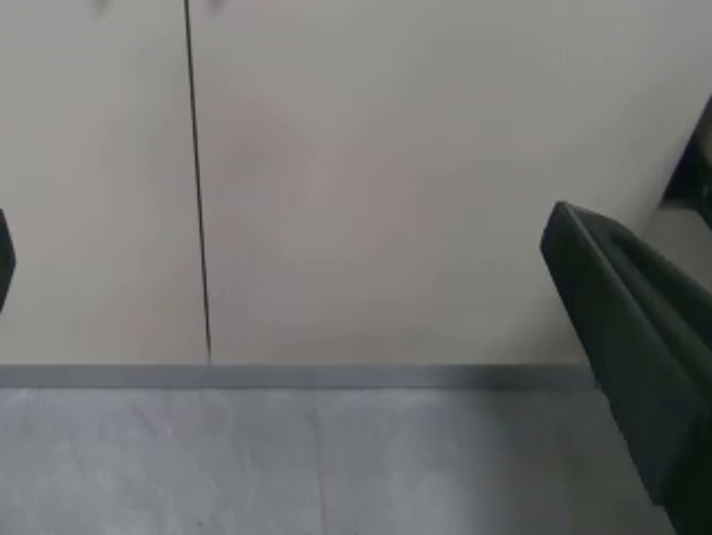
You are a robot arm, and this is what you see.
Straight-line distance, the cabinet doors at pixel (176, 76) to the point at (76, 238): 19.6 centimeters.
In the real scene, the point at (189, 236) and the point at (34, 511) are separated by 36.9 centimeters, point to point.
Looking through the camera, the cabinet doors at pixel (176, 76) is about 53.9 centimeters away.
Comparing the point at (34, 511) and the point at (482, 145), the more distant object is the point at (34, 511).
